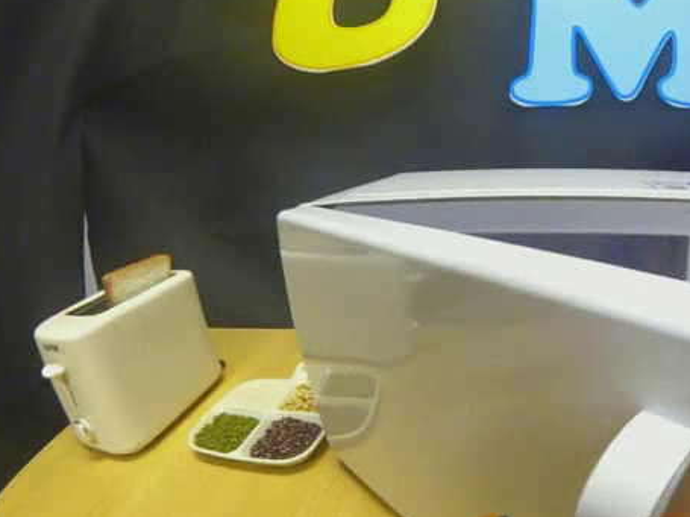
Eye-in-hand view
The photo places the spot at (210, 43) at a depth of 76.6 cm.
In camera coordinates, the spot at (530, 149) has a depth of 62.5 cm.
The spot at (384, 105) has a depth from the camera of 68.8 cm.
The camera's distance to the spot at (203, 173) is greater than its distance to the spot at (414, 52) by 14.8 cm.
